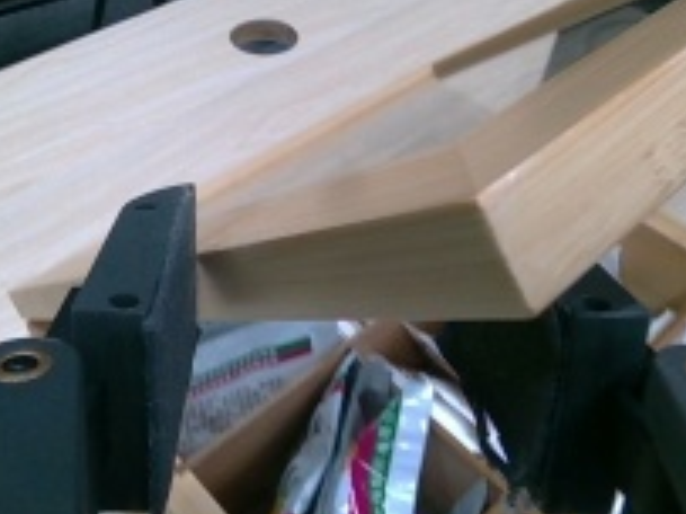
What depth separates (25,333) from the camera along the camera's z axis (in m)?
0.333

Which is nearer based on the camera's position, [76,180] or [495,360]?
[495,360]

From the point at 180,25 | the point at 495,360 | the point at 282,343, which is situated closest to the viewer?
the point at 495,360

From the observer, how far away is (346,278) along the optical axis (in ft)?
0.293

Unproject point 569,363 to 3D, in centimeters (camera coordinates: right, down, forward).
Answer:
(2.3, 1.1, 7.8)

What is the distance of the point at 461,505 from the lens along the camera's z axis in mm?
244

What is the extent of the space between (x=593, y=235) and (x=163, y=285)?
1.75 inches

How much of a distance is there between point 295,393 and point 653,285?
167 mm

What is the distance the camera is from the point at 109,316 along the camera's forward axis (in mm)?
72

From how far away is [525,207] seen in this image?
0.232ft

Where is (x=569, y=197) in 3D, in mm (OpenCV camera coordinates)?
(22, -6, 73)

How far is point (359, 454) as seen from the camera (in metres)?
0.234

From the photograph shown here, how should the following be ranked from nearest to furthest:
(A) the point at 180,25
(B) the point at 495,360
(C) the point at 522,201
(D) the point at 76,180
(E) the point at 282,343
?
(C) the point at 522,201, (B) the point at 495,360, (E) the point at 282,343, (D) the point at 76,180, (A) the point at 180,25

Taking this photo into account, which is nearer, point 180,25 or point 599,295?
point 599,295

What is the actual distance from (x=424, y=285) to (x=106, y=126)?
1.316 ft

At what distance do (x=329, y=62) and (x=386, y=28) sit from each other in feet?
0.211

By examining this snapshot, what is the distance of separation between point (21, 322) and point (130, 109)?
172mm

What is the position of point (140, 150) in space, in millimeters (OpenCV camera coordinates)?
(-122, -64, 428)

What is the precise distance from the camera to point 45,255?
366 millimetres

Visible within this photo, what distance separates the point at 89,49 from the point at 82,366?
48.0 cm

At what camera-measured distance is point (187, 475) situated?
21.9 centimetres

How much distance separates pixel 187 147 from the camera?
0.433 meters

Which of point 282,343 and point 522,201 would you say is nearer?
point 522,201
